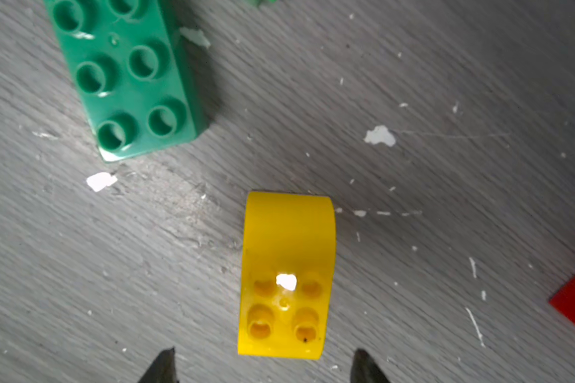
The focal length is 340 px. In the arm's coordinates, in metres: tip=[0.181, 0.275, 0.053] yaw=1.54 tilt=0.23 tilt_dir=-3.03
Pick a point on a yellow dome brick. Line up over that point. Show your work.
Yellow dome brick: at (287, 276)
Spot straight below the gripper: (273, 318)
Error right in the image ≈ 0.005 m
Error up in the image ≈ 0.015 m
Image right, in the arm's axes = (cos(yaw), sin(yaw)) = (cos(1.54), sin(1.54)) = (0.031, 1.000)
Image up, in the arm's axes = (-sin(yaw), cos(yaw)) = (-1.000, 0.031)
Move = error right * image right + error up * image up = 0.005 * (0.031, 1.000) + 0.015 * (-1.000, 0.031) = (-0.015, 0.005) m
Target = tip + move = (0.181, 0.275) + (-0.015, 0.005) = (0.166, 0.280) m
Length of the move = sqrt((-0.015)^2 + 0.005^2) = 0.016 m
Already lined up (within 0.02 m)? 0.016 < 0.02, so yes
